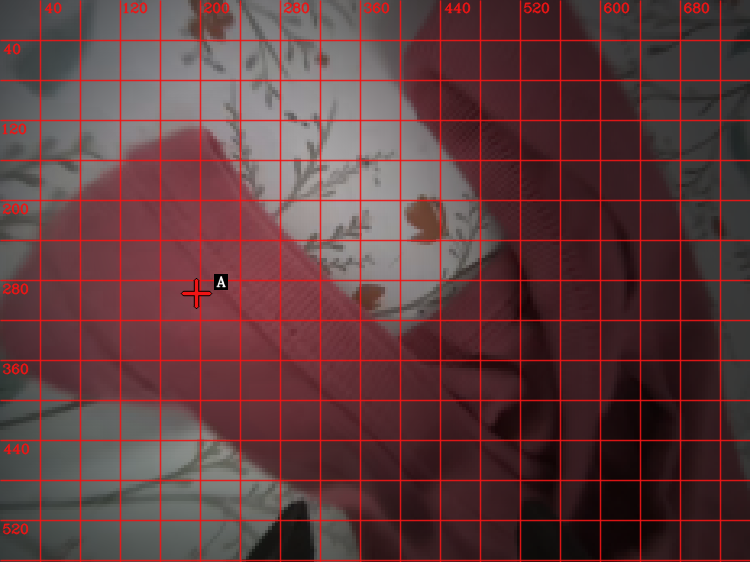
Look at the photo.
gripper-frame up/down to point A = 4.0 cm up
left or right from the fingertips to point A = left
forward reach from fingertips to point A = 4.0 cm
